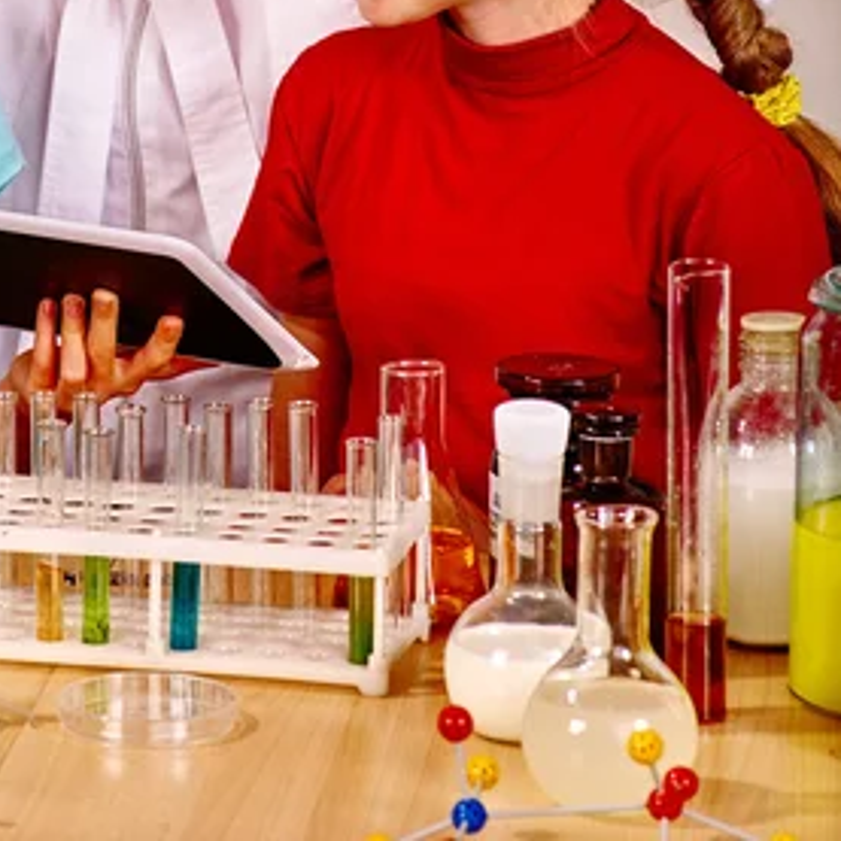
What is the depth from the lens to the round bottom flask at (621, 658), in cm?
207.1
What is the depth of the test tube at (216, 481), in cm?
228.1
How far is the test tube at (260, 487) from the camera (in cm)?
229.5
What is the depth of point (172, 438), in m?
2.257
